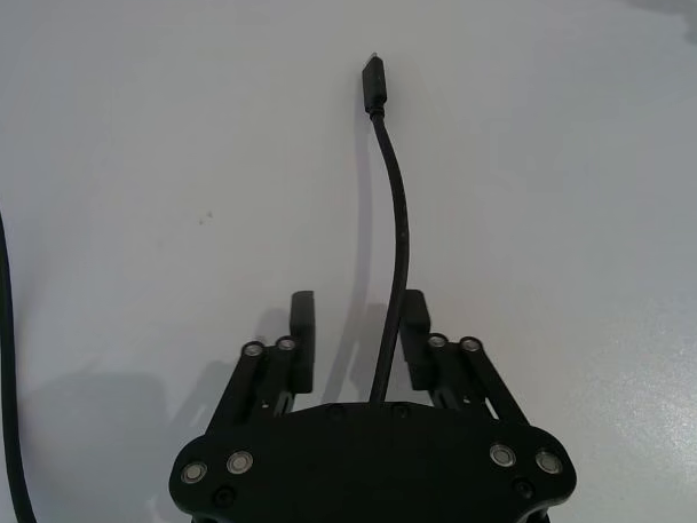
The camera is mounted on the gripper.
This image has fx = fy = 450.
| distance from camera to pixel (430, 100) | 21 cm |
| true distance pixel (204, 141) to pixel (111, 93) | 5 cm |
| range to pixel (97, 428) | 18 cm |
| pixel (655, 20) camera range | 22 cm |
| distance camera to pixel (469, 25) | 22 cm |
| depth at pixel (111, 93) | 21 cm |
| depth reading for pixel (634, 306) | 19 cm |
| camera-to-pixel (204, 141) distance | 20 cm |
